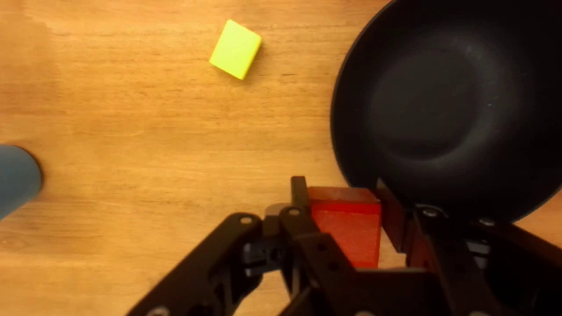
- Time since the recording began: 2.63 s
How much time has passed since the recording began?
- 2.63 seconds have passed since the recording began.
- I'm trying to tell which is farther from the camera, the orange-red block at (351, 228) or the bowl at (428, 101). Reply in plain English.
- The bowl is deeper.
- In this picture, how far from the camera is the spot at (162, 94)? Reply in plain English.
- Depth: 0.274 m.
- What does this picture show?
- A black gripper is at a red block beside a black bowl, with a small yellow block and part of a blue-grey object also in view.
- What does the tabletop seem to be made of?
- Light brown wood
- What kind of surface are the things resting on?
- They are resting on a flat surface with a light wood grain.
